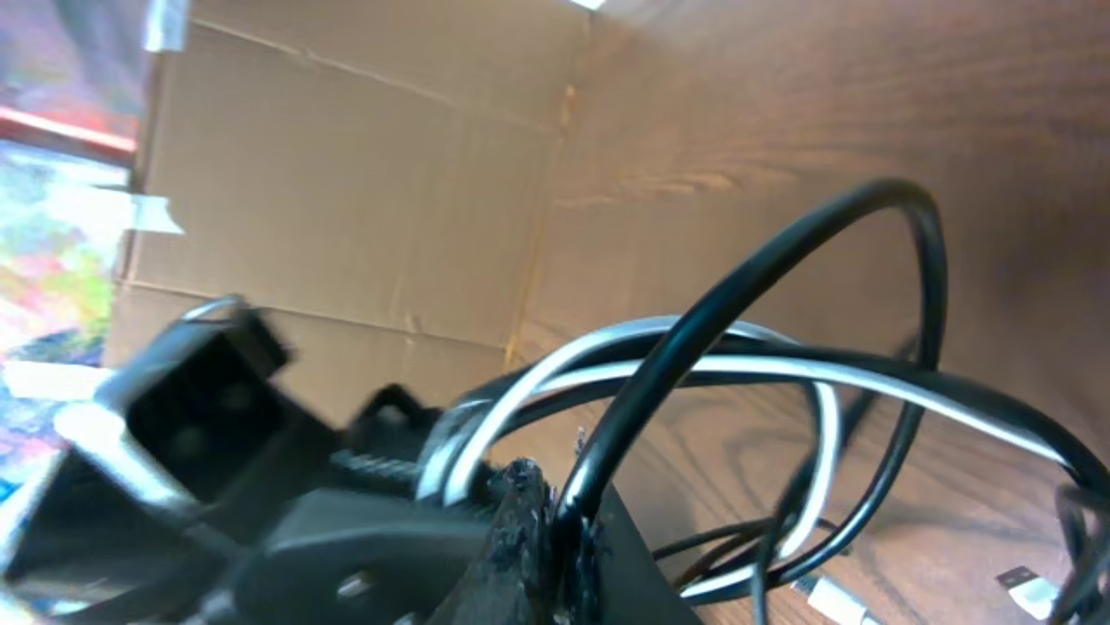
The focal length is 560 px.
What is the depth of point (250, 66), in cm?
81.4
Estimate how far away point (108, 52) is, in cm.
76.0
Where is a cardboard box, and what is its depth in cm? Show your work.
Pixel: (356, 131)
Edge pixels: (152, 142), (535, 232)
Size in pixels = √((535 − 152)² + (232 − 142)²) = 393 px
True size ≈ 57.9 cm
Depth = focal length × true size / size in pixels = 560 × 57.9 / 393 = 82.5 cm
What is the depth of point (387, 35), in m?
0.865
